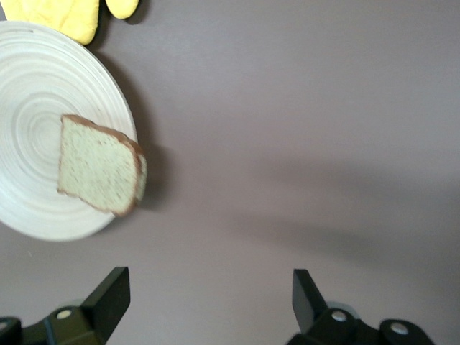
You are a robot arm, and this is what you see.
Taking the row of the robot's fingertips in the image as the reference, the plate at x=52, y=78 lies above it.
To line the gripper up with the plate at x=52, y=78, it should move 23.5 centimeters to the left and 16.5 centimeters up.
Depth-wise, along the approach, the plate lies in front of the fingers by 23.9 centimeters.
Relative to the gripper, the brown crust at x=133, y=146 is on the left.
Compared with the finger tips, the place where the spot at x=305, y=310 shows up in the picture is lower.
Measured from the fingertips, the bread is 26.4 centimeters away.
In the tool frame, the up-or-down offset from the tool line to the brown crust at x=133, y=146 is 7.1 centimeters up.
